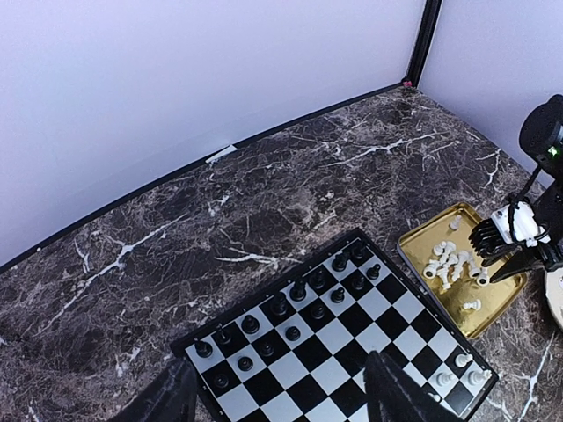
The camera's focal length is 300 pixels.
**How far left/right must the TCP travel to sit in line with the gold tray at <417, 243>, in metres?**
0.200 m to the right

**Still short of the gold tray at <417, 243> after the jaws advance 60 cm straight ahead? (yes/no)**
No

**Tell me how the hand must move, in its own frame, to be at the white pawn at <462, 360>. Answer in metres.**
0.215 m to the right, 0.181 m down, 0.119 m forward

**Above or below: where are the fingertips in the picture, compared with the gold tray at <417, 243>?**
Below

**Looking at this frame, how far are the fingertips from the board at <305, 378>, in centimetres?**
22.3 cm

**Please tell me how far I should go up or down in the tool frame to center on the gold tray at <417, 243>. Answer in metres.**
0.116 m down

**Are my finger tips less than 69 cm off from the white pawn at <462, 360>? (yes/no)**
Yes

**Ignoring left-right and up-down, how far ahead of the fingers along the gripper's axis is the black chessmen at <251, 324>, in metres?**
0.162 m

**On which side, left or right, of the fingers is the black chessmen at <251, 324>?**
Left

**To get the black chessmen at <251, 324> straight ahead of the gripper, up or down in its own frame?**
Down

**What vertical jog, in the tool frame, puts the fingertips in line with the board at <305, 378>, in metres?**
0.184 m down

